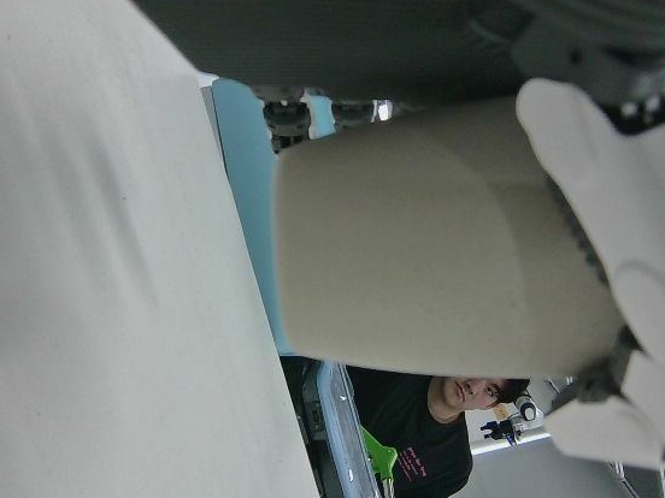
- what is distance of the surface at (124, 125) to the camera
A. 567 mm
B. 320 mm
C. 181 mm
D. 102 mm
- B
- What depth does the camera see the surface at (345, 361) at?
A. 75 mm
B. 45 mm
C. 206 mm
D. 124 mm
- D
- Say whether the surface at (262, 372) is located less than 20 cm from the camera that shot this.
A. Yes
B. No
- B
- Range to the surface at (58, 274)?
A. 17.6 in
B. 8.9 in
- B
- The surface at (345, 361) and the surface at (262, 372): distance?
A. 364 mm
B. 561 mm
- A
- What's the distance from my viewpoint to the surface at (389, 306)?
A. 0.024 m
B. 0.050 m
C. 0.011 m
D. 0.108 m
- D
